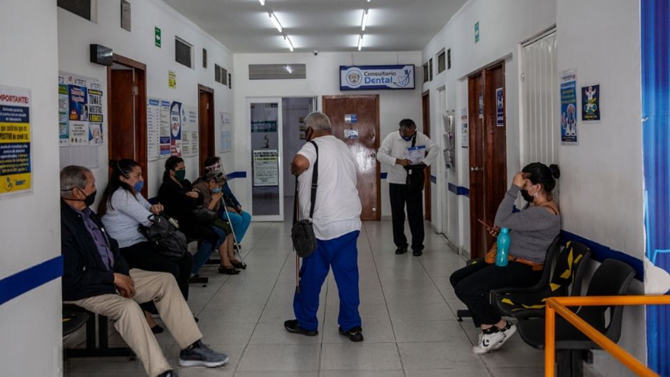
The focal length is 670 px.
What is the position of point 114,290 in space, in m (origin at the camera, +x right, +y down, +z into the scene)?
(-1.35, 0.62, 4.09)

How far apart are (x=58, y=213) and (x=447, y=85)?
641 cm

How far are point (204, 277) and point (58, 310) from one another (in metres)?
3.23

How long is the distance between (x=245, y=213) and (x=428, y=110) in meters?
4.56

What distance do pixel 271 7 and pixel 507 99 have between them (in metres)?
3.15

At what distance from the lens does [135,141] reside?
6.54 metres

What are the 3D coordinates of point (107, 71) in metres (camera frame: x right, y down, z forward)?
(-1.95, -1.00, 5.72)

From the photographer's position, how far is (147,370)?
12.7ft

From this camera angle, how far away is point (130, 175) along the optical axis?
510 centimetres

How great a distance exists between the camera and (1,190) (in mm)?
3076

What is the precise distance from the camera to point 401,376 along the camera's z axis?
4098 millimetres

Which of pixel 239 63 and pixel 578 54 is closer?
pixel 578 54

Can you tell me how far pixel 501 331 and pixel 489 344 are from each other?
12cm

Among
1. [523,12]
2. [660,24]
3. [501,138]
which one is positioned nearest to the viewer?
[660,24]

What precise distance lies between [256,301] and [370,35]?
534 centimetres

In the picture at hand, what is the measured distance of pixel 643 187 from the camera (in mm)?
3314

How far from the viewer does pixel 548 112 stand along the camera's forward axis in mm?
4953

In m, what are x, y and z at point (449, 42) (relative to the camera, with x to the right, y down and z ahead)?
(1.54, -1.96, 8.99)

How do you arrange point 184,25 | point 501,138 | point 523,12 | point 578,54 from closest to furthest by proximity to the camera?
point 578,54
point 523,12
point 501,138
point 184,25

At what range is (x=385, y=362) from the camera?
4.38 metres

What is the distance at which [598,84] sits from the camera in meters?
3.82

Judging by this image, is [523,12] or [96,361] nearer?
[96,361]

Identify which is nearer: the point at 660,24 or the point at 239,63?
the point at 660,24
